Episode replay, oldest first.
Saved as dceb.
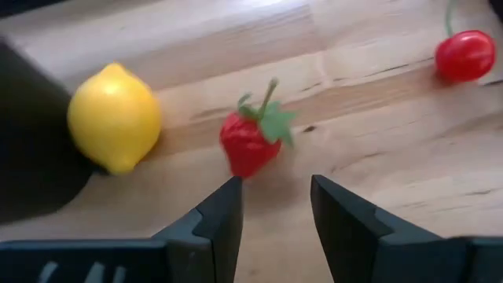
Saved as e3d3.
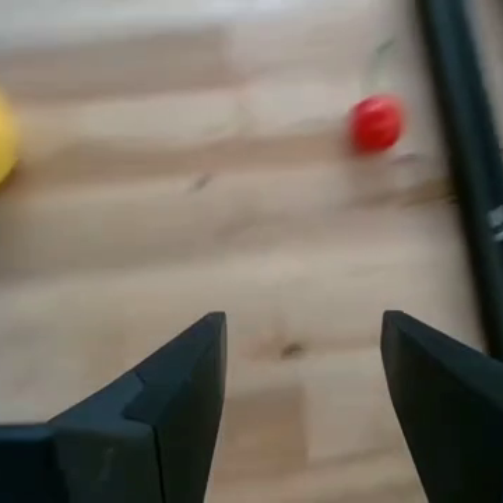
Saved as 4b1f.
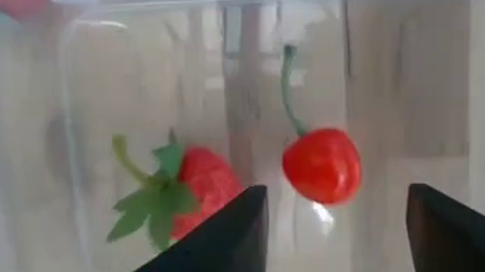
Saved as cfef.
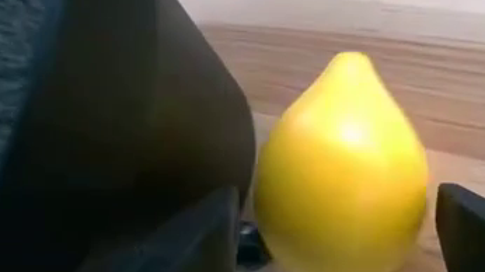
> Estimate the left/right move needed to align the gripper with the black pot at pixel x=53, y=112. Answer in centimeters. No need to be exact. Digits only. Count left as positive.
5
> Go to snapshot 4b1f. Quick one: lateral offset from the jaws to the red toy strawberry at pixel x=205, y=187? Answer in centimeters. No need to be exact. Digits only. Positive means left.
5
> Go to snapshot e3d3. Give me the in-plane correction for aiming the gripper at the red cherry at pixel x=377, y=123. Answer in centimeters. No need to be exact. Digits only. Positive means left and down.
[-4, -4]
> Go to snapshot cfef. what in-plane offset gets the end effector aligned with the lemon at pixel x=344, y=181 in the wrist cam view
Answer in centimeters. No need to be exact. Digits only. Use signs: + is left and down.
[0, -1]
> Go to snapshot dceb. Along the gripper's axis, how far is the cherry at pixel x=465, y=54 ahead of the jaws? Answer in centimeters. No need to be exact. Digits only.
4
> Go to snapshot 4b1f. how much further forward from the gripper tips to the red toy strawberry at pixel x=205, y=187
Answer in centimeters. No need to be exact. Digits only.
5
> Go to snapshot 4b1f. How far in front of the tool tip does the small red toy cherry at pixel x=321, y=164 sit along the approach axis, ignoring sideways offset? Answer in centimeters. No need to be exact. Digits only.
5
